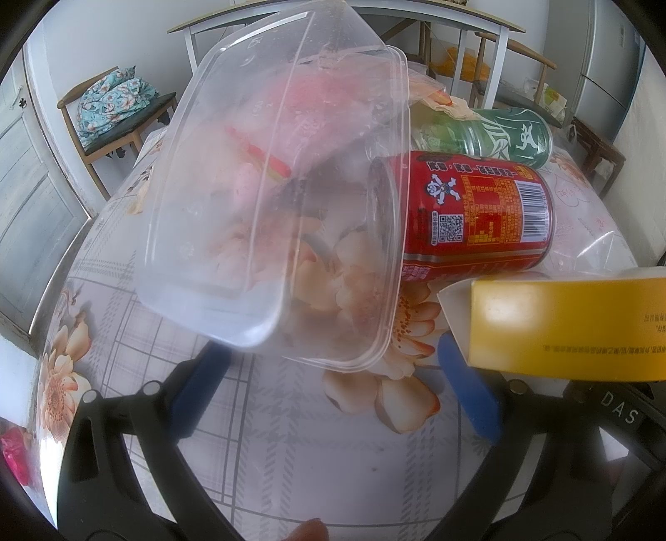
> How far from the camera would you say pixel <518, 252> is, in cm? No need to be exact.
approx. 10 cm
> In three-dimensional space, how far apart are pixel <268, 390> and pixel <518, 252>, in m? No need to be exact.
approx. 0.13 m
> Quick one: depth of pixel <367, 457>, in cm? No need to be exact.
approx. 8 cm
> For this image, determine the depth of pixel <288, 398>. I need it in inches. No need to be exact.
approx. 4 in
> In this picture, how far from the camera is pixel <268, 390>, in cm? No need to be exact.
approx. 10 cm
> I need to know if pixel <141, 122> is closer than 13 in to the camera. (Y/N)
N
